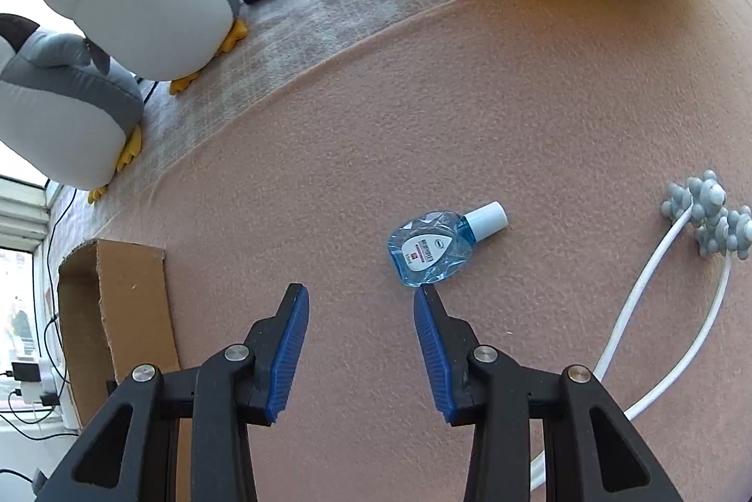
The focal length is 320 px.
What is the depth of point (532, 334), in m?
0.13
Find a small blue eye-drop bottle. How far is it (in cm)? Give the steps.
Position in the image: (432, 246)
Edge pixels: (394, 265), (505, 214)
Span in the image = √((505 − 394)² + (265 − 214)²) = 122 px
Real span ≈ 5.5 cm
Distance = focal length × real span ÷ span in the image = 320 × 5.5 ÷ 122 = 14.4 cm
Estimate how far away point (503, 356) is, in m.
0.07
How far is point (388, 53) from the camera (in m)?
0.18
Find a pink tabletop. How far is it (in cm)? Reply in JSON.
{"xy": [515, 82], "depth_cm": 14.9}
